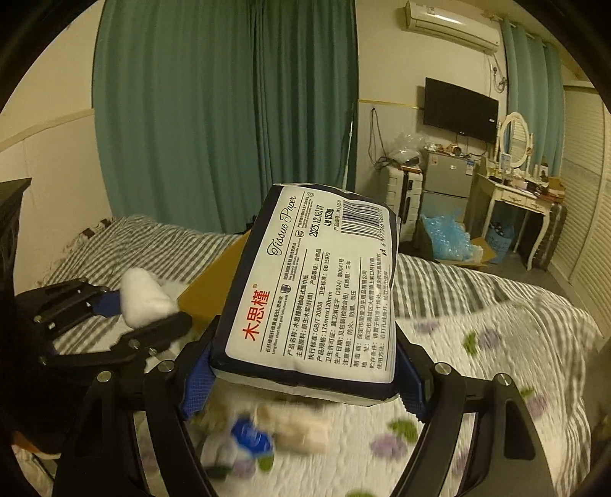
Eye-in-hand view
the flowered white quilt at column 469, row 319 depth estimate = 309 millimeters.
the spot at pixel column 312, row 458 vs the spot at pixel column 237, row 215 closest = The spot at pixel column 312, row 458.
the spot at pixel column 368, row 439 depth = 206 millimeters.
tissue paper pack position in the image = column 317, row 291
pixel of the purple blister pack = Purple blister pack not found.
